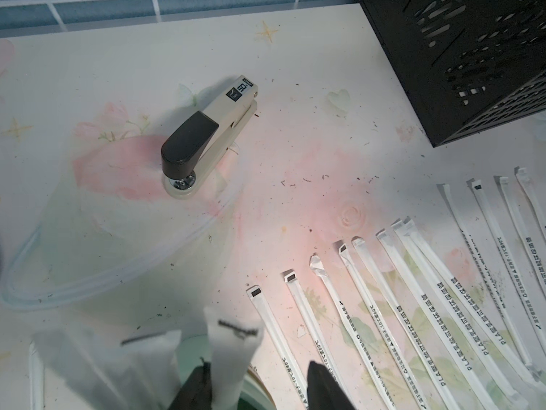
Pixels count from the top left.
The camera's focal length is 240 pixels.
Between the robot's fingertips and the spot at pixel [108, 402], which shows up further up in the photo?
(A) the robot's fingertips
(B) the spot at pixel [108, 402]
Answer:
A
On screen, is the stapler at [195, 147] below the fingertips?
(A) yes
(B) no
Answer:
B
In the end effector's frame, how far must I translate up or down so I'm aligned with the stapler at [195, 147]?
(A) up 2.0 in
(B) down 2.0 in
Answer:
A
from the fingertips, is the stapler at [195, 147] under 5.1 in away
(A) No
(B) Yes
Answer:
A
